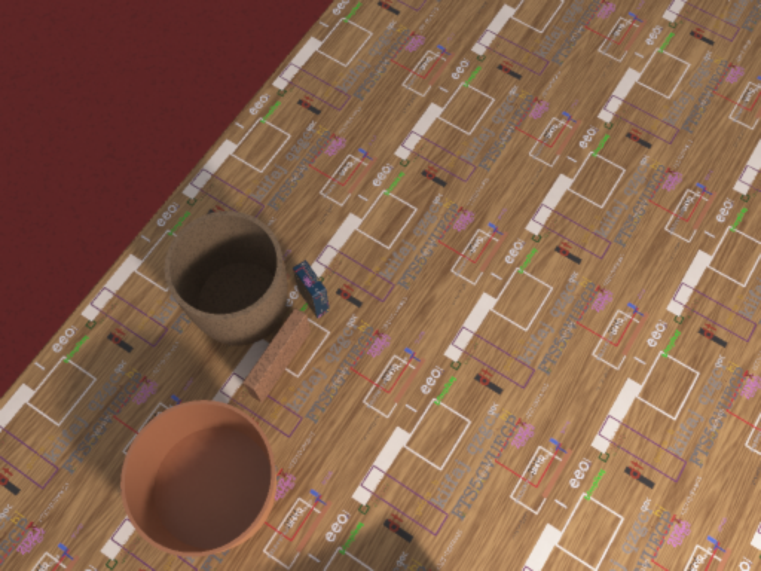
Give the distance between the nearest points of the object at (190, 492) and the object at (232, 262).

62 mm

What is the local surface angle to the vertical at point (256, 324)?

2°

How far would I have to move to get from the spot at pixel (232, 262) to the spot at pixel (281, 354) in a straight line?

123 mm

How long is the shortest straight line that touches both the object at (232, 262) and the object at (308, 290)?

6 mm

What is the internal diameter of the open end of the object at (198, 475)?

116 mm

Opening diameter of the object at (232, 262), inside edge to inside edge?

90 mm

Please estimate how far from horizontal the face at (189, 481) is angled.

0°

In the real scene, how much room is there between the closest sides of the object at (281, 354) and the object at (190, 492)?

24 mm

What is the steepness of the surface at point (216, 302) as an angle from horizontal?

0°

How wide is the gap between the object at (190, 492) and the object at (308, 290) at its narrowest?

117 mm

